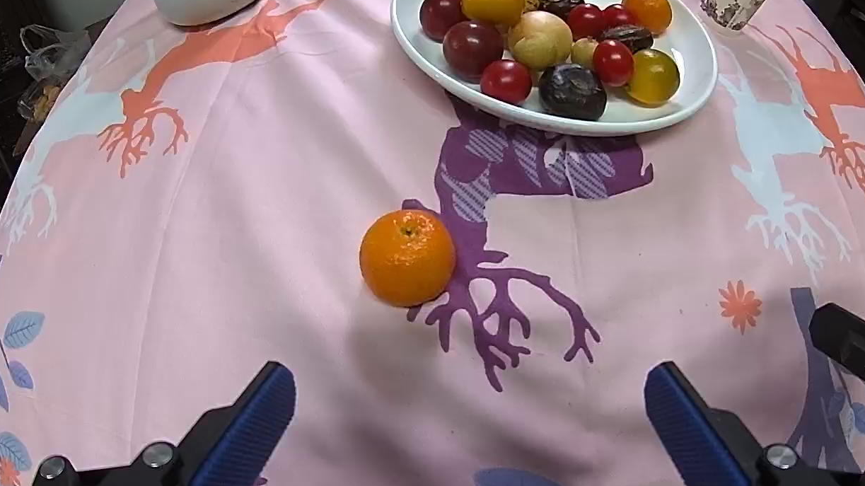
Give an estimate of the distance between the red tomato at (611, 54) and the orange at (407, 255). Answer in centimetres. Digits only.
18.3
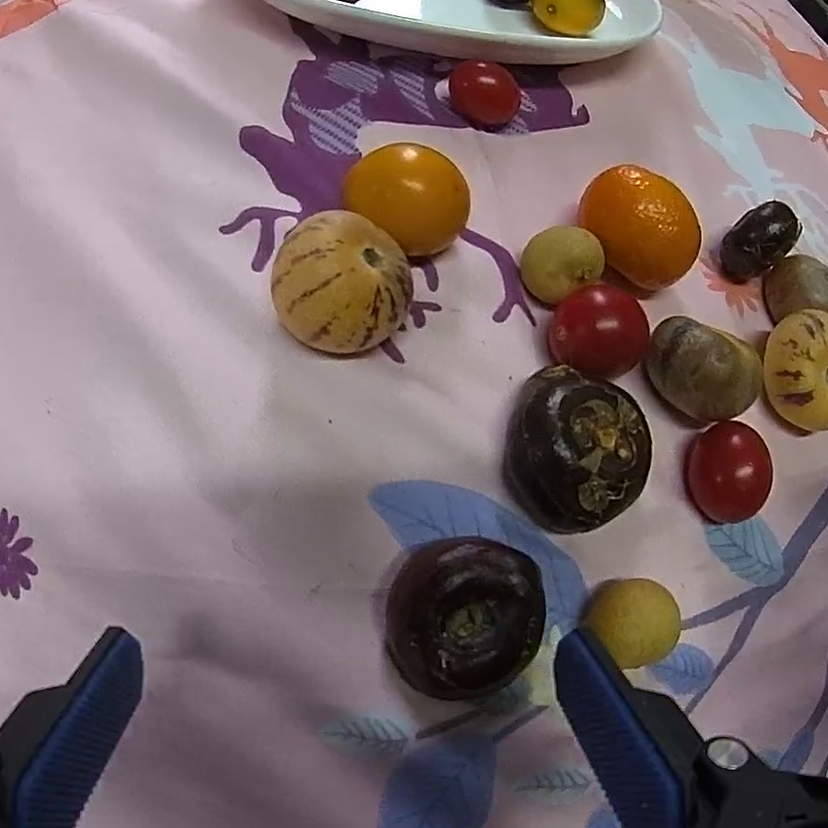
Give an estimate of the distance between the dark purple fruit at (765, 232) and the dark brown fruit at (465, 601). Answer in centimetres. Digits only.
18.5
